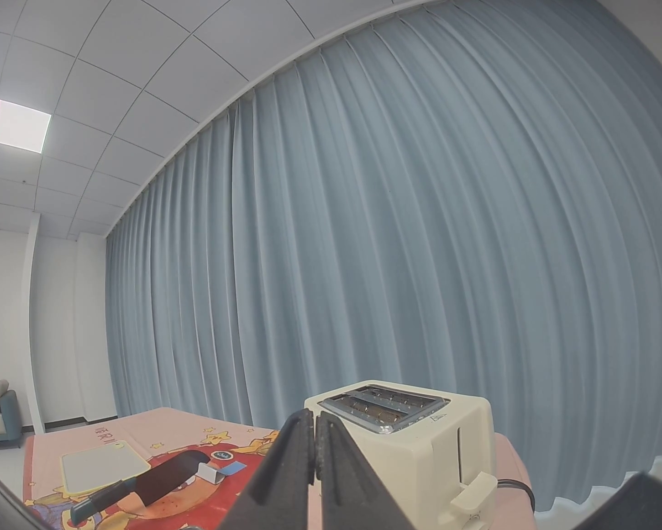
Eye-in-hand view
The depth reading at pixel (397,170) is 1.034m.
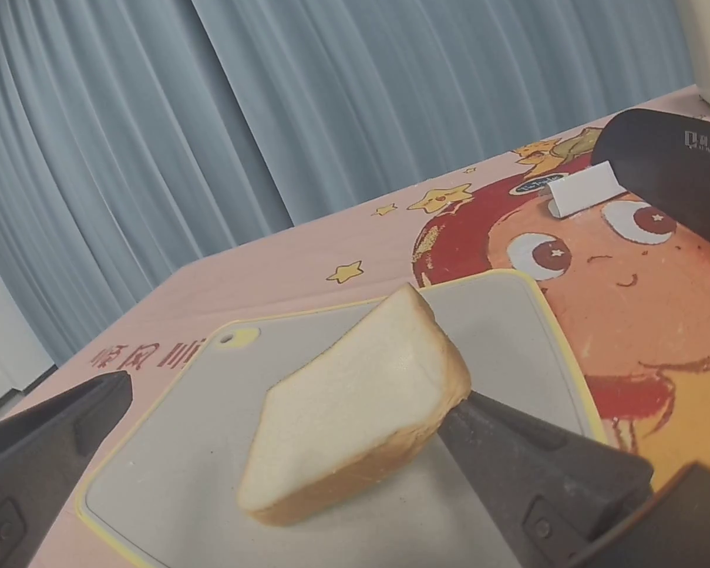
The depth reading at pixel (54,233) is 1.264m.
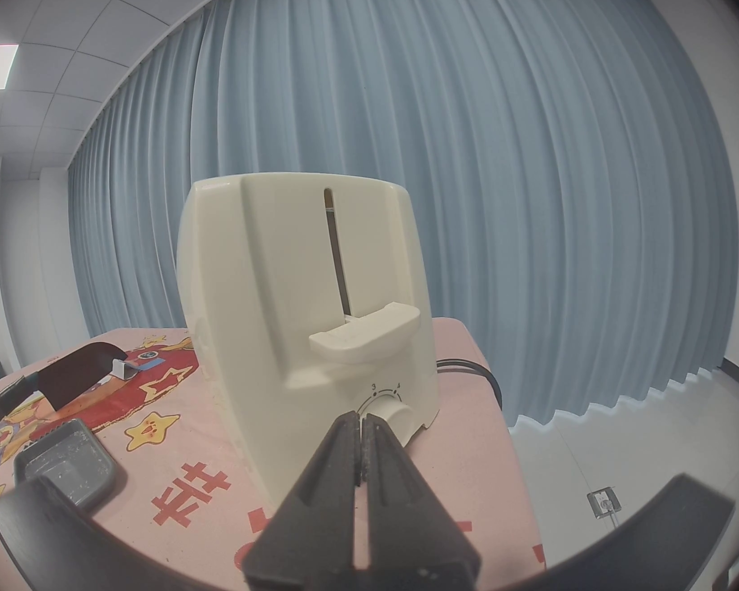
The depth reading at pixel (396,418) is 0.102m.
